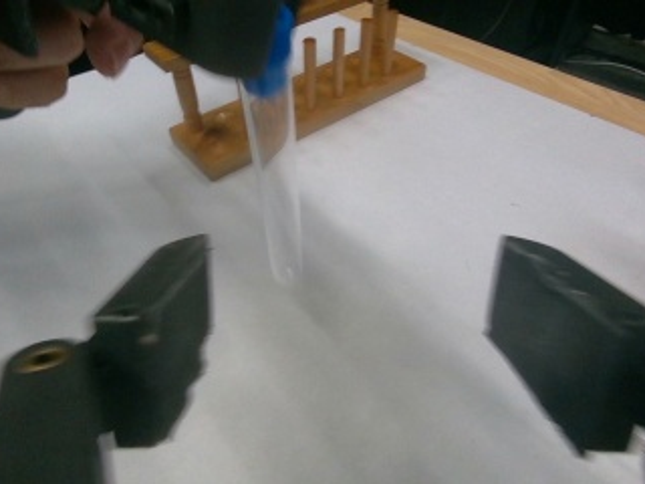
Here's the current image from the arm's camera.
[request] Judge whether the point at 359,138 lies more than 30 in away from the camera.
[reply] no
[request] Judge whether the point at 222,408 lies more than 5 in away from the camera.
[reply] yes
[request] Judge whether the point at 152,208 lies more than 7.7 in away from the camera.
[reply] yes
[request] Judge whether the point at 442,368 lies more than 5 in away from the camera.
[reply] yes
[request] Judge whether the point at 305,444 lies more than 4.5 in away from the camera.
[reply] yes
